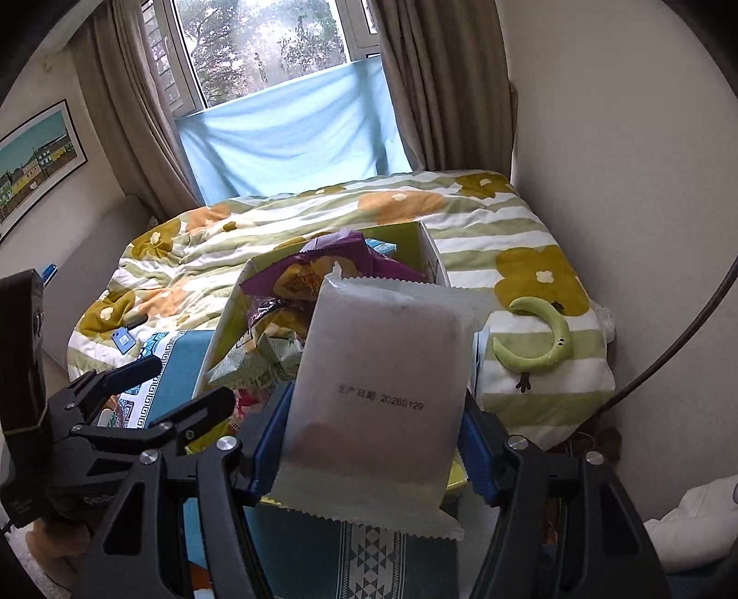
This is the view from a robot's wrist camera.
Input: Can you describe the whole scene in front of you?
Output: I'm in a bedroom, with a frosted white packet held up between dark gripper jaws in front of a box of colourful packets. Behind it is a bed with a striped, flowered cover and a green crescent-shaped toy on it. A window with brown curtains and a light blue cloth across its lower part is at the back.
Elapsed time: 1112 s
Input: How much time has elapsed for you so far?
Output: 1112 s
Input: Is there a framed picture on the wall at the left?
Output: Yes, there is.
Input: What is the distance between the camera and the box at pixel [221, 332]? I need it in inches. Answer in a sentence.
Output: From where the picture was taken, the box at pixel [221, 332] is about 10.8 inches away.
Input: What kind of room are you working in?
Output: A bedroom.
